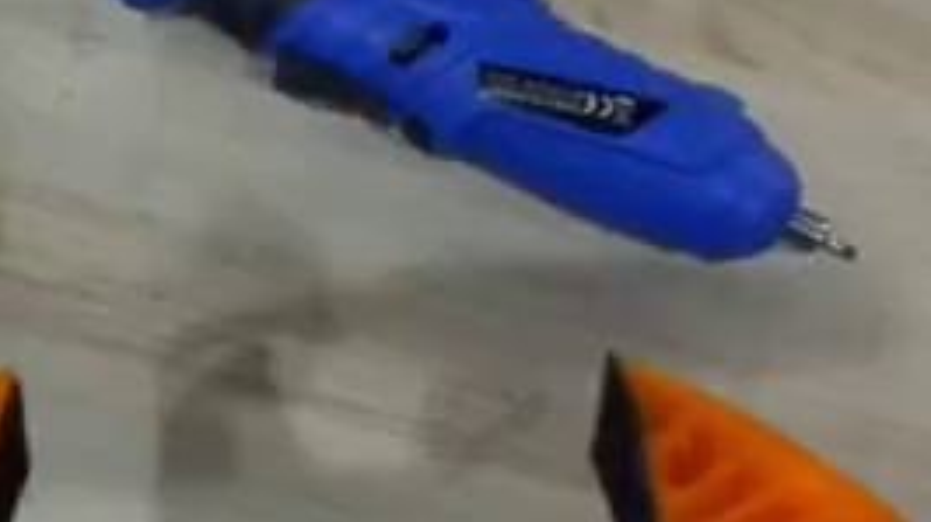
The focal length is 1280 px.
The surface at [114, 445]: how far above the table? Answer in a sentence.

Its height is 0.000 m.

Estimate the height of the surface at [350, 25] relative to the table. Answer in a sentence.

It's 0.037 m up.

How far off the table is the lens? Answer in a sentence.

The camera is at 0.387 m.

